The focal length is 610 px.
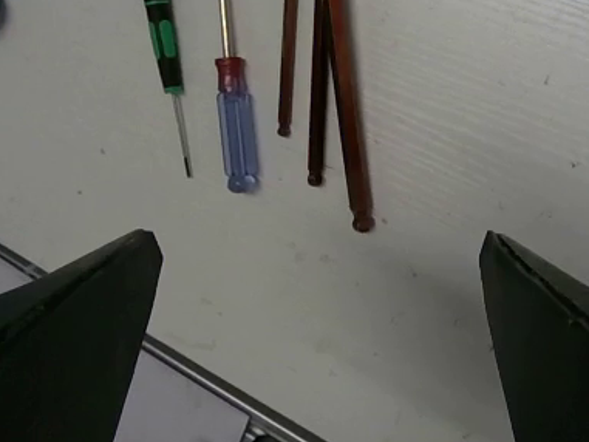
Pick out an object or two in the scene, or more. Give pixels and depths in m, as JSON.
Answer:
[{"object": "hex keys", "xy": [322, 30], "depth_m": 0.301}]

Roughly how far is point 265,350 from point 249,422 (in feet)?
0.17

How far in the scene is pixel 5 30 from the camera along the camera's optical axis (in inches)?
15.45

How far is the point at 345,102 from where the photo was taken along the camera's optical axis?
298 mm

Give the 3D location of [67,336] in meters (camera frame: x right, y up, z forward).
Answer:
(-0.038, -0.019, 0.106)

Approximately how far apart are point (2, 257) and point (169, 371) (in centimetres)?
14.9

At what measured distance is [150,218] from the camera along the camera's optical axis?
0.38 metres

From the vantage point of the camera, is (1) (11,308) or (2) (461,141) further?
(2) (461,141)

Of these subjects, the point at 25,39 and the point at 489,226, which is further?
the point at 25,39

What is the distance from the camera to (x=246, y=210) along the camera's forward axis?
351 mm

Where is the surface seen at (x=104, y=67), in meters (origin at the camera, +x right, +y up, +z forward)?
(-0.114, 0.093, 0.368)

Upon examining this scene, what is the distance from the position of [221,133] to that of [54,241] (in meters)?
0.16

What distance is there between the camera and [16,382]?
0.299 ft

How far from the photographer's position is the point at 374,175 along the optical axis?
1.028 ft

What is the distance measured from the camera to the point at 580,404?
88mm

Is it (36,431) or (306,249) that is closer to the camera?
(36,431)

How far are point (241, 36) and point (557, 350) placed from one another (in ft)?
0.88

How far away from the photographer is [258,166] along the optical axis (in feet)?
1.12
